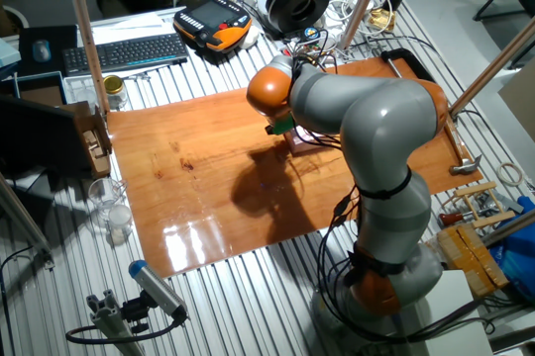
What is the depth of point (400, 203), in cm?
86.0
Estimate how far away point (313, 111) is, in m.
0.95
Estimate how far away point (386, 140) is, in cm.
77.9
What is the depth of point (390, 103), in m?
0.79
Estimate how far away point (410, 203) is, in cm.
86.1
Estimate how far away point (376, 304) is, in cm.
95.6
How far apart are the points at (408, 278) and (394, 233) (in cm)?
12.0
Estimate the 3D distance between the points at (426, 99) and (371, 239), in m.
0.31
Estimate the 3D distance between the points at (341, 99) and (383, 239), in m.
0.30
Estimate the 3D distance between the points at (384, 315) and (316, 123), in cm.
44.1
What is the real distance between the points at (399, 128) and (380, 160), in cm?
6.4
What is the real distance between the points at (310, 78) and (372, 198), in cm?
29.6
